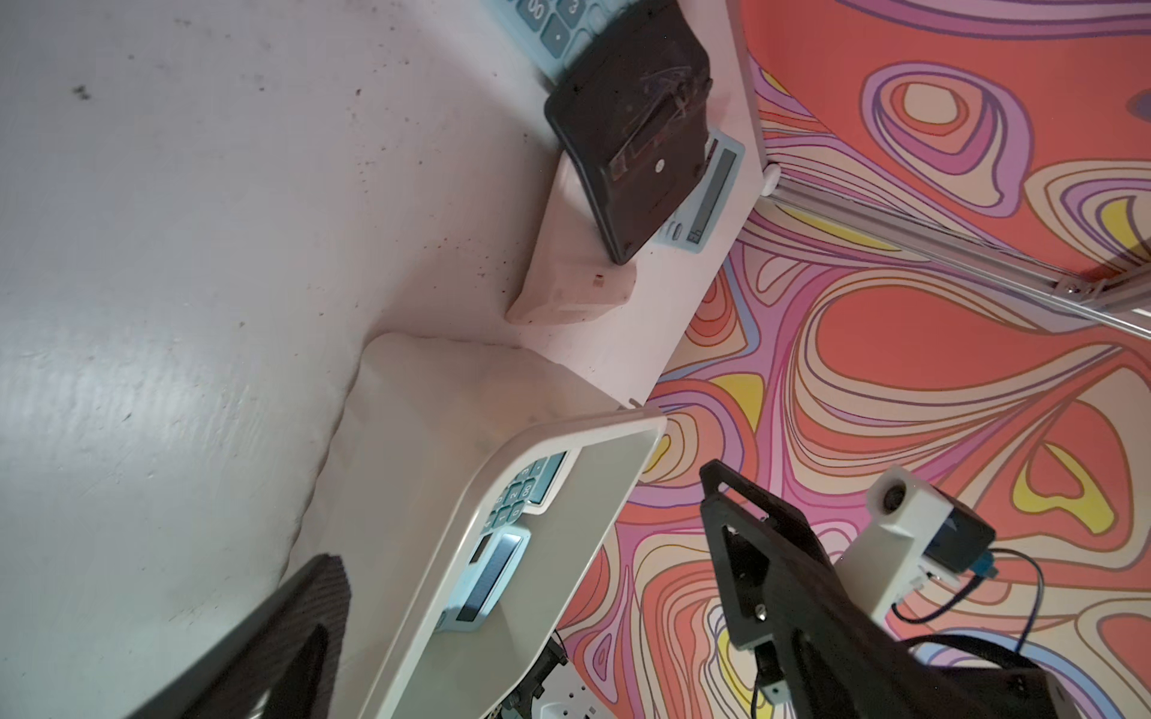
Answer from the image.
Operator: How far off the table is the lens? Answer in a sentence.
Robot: The camera is at 22.4 cm.
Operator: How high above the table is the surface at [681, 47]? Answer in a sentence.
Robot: It's 5.1 cm up.
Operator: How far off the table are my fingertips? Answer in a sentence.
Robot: The drop is 20.3 cm.
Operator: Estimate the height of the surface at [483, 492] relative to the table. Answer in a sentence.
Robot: Its height is 14.2 cm.
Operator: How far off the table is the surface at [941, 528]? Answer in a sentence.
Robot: Its height is 31.2 cm.
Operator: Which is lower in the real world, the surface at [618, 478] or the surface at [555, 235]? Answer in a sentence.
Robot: The surface at [555, 235] is lower.
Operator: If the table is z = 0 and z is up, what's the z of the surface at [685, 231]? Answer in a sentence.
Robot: It's 2.8 cm up.
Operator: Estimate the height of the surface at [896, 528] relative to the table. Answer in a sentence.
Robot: It's 29.5 cm up.
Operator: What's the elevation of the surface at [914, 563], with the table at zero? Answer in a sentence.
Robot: It's 31.2 cm up.
